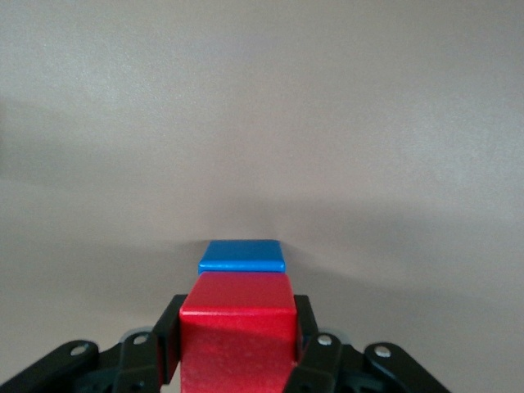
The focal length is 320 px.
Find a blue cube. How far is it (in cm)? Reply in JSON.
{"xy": [242, 255], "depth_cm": 18.6}
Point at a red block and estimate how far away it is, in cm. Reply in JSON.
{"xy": [237, 341], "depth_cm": 13.3}
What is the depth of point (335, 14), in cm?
20.2
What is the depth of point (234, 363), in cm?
13.3
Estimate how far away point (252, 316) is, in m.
0.131
